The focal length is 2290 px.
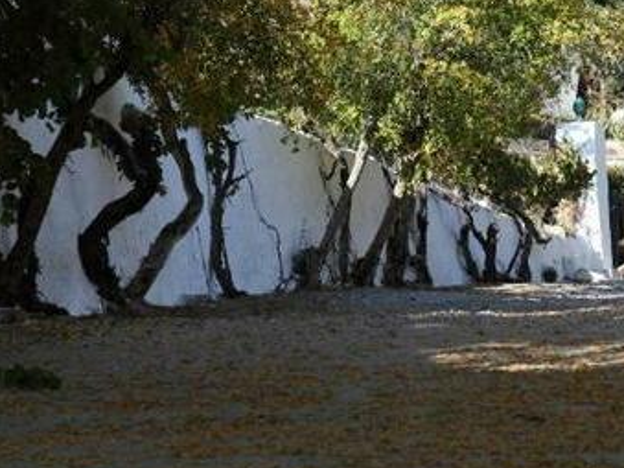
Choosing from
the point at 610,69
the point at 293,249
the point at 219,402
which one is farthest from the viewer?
the point at 610,69

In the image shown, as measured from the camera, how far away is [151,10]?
1963 cm

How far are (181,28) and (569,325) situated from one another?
4623mm

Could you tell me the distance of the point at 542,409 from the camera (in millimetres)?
10387

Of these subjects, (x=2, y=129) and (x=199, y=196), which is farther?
(x=199, y=196)

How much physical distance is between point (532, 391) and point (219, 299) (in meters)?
14.7

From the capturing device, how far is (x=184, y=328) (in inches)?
711

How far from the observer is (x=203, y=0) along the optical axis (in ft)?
65.2

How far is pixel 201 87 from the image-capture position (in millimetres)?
19647

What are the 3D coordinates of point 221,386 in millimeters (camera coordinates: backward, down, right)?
(-12255, 805, -477)

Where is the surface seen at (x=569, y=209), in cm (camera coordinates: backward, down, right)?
(-4516, -49, 509)

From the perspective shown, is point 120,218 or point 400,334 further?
point 120,218

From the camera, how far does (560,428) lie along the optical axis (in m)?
9.61

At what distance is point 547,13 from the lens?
29226mm

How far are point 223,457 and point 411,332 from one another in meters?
8.12

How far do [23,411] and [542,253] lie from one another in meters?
32.2

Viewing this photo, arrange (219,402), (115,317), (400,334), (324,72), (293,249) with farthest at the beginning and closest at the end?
1. (293,249)
2. (324,72)
3. (115,317)
4. (400,334)
5. (219,402)

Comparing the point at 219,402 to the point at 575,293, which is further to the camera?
the point at 575,293

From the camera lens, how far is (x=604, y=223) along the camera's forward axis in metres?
45.0

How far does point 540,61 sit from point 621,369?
17.6 meters

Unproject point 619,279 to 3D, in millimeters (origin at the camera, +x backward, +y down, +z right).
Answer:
(-41146, 816, 5533)

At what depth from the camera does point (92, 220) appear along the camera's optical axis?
71.6 ft

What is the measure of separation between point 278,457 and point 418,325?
30.2 feet
